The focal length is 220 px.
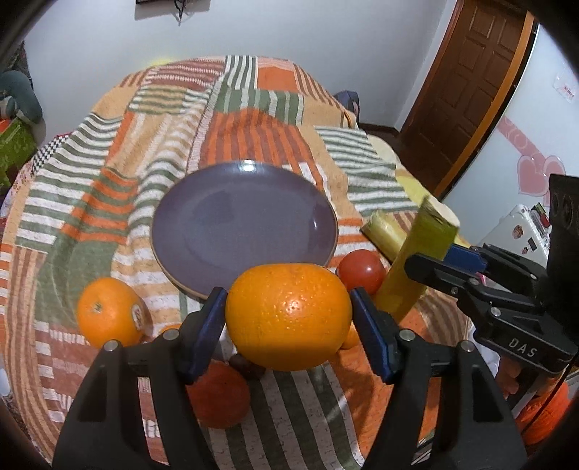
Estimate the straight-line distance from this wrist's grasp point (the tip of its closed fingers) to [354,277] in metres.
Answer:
0.079

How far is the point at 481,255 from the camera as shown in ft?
0.423

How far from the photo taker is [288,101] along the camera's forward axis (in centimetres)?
44.2

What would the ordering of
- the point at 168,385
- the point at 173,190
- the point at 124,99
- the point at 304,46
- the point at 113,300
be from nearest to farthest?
the point at 168,385 < the point at 113,300 < the point at 173,190 < the point at 124,99 < the point at 304,46

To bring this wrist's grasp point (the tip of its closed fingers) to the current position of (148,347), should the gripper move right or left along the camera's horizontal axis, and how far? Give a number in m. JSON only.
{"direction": "left", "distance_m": 0.054}

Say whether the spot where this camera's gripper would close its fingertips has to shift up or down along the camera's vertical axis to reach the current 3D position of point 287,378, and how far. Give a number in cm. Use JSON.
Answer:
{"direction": "down", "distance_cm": 7.4}

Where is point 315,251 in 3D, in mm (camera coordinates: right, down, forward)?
(24, 18, 214)

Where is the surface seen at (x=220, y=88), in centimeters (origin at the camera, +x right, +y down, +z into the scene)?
(-15.7, -32.3, 40.1)

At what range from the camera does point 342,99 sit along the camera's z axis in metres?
1.298

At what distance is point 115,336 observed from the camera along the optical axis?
108 mm

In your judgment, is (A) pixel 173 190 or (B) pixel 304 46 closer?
(A) pixel 173 190

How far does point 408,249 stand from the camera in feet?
0.441

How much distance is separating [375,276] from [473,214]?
1221 mm

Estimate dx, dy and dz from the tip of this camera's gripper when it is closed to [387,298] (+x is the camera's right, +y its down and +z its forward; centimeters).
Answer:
(7.5, 1.5, 2.4)

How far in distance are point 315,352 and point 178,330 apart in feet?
0.190

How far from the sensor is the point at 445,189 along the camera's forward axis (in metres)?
1.092

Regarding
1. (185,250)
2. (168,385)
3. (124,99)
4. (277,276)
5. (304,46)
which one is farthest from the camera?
(304,46)

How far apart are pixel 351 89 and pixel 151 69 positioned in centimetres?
156.5

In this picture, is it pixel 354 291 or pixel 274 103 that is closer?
pixel 354 291

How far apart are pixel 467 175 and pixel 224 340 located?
4.542 feet

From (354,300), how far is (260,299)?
47 mm

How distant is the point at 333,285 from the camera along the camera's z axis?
0.099 m

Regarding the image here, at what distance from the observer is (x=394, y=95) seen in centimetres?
163.1

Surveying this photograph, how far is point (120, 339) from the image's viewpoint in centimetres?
11.1

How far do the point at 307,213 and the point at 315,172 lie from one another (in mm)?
82

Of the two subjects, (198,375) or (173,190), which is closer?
(198,375)

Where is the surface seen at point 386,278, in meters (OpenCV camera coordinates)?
(0.075, 0.035, 0.160)
